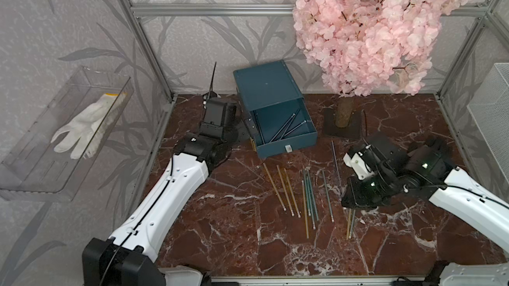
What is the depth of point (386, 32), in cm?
62.1
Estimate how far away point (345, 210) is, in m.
0.904
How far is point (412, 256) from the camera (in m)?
0.818
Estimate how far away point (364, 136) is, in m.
1.089
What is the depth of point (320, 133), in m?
1.097
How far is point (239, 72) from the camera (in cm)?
99.1
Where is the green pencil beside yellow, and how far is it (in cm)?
(352, 230), 86.3 cm
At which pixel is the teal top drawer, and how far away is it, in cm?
(287, 127), 91.3 cm
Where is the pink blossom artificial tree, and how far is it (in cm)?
(364, 31), 63.5 cm
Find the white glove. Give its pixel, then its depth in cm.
(86, 132), 68.5 cm
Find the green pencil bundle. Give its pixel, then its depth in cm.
(310, 192), 93.7 cm
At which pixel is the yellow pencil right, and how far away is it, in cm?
(350, 212), 89.9 cm
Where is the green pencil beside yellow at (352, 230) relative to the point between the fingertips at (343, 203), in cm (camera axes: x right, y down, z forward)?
5.3, 12.8, 15.4
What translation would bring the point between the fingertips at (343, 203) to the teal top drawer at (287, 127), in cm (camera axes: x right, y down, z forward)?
-14.2, -18.1, 20.4
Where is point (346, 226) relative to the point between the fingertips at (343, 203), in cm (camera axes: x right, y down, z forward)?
3.8, 11.7, 16.3
